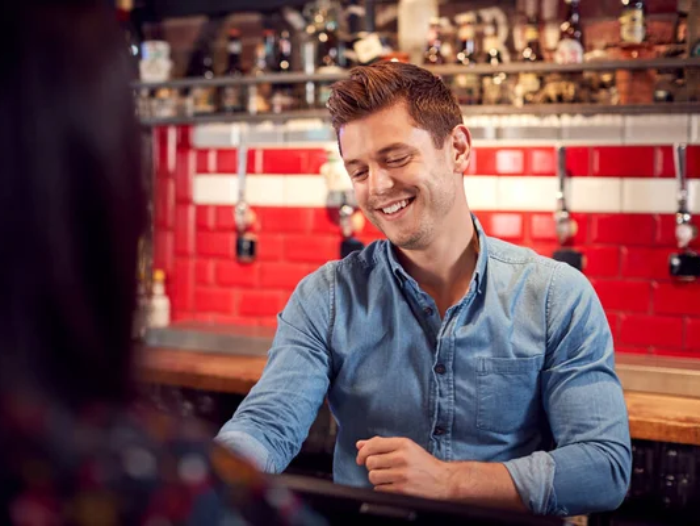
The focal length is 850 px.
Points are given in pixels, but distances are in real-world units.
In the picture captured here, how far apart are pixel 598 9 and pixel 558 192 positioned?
2.44 ft

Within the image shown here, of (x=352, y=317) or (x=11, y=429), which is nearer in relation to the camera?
(x=11, y=429)

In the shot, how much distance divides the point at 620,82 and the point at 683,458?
140cm

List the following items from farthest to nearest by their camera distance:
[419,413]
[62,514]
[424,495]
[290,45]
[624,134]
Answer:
[290,45]
[624,134]
[419,413]
[424,495]
[62,514]

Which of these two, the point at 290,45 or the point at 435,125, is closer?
the point at 435,125

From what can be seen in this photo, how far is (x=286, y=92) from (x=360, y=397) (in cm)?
226

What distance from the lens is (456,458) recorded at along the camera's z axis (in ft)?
5.20

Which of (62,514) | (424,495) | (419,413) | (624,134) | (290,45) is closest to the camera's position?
(62,514)

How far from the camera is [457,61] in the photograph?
336 centimetres

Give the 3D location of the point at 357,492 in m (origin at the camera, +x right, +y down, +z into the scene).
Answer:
(0.01, 0.23, 0.84)

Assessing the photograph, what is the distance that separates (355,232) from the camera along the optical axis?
362cm

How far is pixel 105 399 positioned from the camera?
0.55 meters

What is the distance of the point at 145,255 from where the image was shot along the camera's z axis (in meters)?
4.04

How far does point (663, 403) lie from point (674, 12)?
147 cm

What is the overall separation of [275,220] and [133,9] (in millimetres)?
1269

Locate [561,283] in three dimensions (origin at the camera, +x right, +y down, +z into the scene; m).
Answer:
(0.41, 0.04, 1.64)

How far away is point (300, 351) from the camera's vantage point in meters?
1.63

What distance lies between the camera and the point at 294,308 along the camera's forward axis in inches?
67.4

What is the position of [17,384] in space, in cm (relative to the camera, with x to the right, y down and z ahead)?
(-20, 7, 51)

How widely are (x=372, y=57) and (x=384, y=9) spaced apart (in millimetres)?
374

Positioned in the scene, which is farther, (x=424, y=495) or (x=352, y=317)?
(x=352, y=317)

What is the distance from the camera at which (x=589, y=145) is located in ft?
10.6

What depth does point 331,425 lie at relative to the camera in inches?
115
